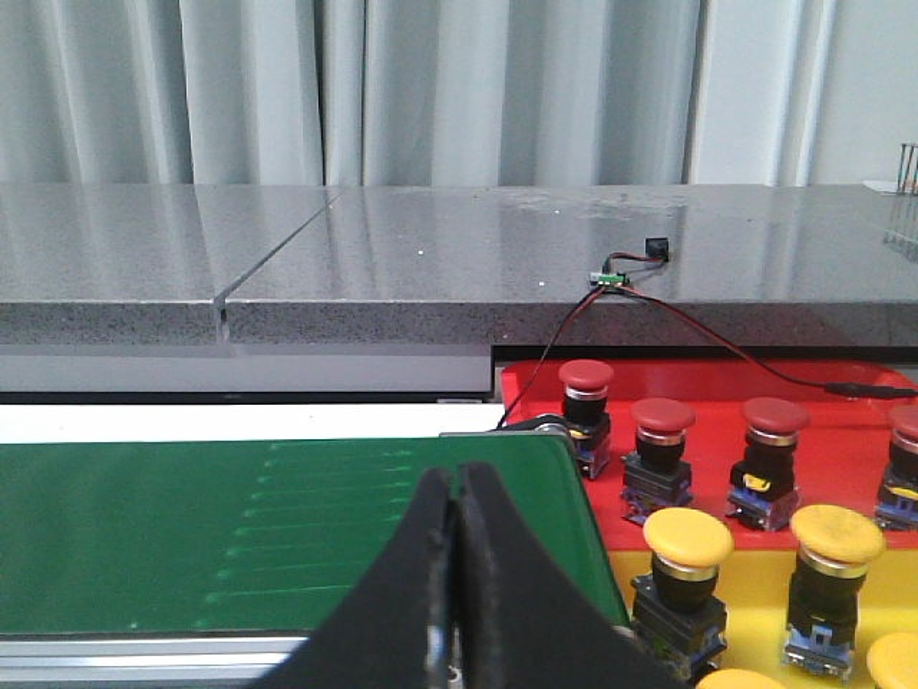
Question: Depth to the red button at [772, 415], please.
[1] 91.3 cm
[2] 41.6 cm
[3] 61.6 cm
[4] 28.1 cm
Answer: [2] 41.6 cm

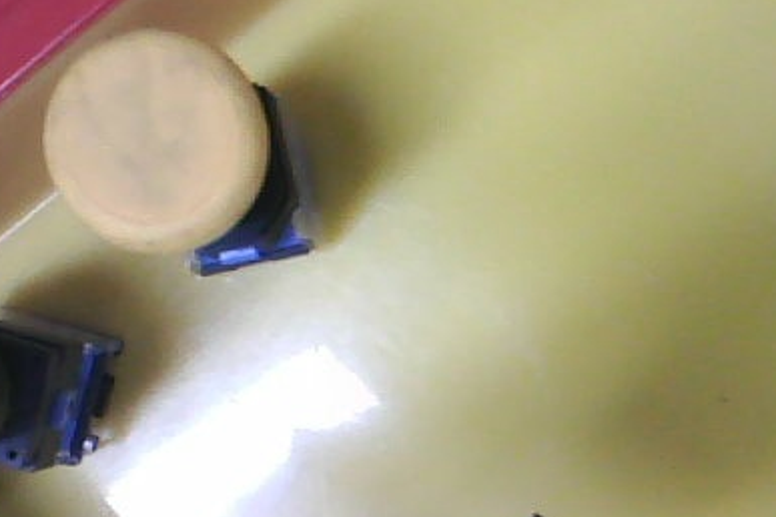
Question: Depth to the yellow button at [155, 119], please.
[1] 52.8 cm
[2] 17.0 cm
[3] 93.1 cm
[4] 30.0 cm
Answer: [2] 17.0 cm

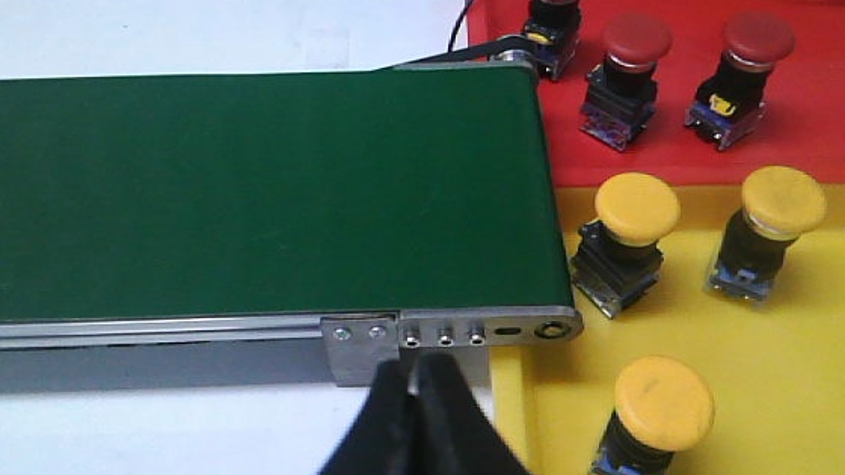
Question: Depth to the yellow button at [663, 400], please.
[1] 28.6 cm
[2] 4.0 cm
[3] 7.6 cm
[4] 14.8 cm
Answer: [1] 28.6 cm

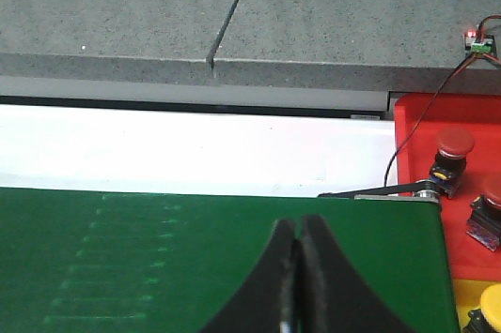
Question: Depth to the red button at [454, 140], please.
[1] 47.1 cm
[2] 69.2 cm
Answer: [1] 47.1 cm

